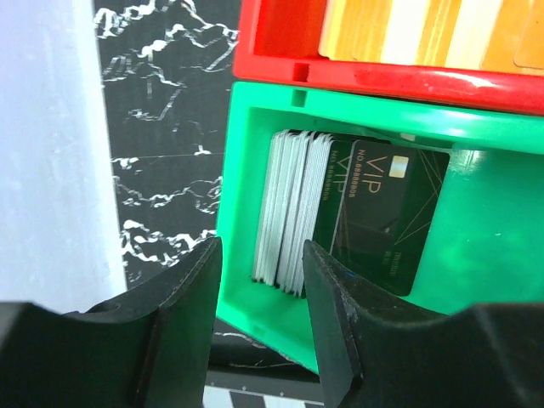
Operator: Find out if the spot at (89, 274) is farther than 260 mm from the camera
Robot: yes
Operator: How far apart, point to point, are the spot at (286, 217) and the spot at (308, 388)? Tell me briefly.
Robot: 134 mm
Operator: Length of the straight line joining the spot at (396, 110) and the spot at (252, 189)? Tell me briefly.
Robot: Around 80 mm, point to point.
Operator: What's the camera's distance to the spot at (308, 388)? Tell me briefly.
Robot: About 229 mm from the camera.
